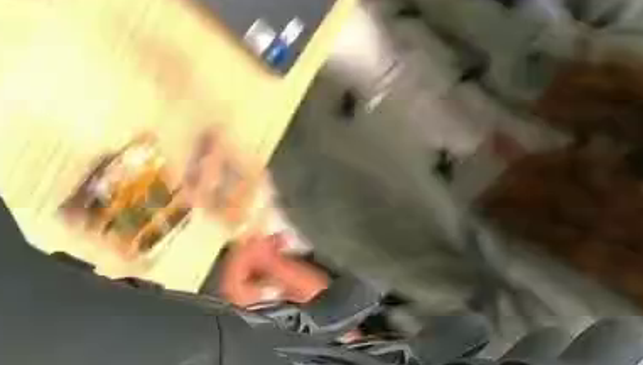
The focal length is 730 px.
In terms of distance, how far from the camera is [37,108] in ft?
1.705

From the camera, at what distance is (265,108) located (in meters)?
0.664

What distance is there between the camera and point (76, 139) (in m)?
0.547

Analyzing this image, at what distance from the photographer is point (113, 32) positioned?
0.538m

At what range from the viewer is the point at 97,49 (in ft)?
1.748

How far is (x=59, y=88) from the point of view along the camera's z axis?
0.524 meters

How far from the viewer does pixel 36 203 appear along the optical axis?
54.3 centimetres

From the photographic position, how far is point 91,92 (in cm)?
54.2

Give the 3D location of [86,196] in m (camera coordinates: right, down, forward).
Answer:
(-0.166, 0.010, 0.567)

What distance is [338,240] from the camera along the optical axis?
922 millimetres
